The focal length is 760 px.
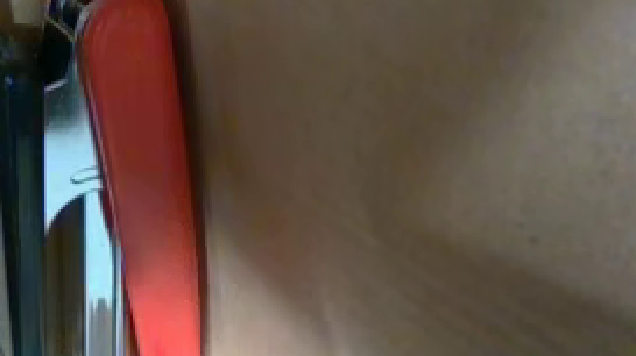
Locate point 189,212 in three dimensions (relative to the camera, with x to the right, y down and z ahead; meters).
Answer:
(-0.023, 0.006, 0.132)

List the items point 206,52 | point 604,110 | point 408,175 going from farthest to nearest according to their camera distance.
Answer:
1. point 206,52
2. point 408,175
3. point 604,110

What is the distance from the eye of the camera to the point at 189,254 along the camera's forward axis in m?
0.136

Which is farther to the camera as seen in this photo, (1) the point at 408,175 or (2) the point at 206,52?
(2) the point at 206,52

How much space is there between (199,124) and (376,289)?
4.3 cm

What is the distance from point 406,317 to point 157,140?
0.047 metres

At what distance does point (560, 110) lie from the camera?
76mm

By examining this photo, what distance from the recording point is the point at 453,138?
0.087m

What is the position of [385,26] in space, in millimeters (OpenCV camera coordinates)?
(7, -17, 88)

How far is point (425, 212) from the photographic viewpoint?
0.097 meters

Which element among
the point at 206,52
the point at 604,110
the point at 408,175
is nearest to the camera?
the point at 604,110

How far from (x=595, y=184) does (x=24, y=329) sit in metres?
0.096

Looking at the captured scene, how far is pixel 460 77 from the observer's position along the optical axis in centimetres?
8.3

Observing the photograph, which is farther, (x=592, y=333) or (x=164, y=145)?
(x=164, y=145)

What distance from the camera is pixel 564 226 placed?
0.266 ft

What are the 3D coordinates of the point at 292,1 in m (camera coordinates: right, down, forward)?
(-0.004, -0.023, 0.099)

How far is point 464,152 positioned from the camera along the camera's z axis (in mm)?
87

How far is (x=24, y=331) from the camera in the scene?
0.419 ft

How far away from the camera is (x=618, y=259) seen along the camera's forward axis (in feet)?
0.256

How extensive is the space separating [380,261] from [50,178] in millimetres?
54

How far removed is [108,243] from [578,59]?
0.084m

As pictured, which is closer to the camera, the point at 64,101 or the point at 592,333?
the point at 592,333
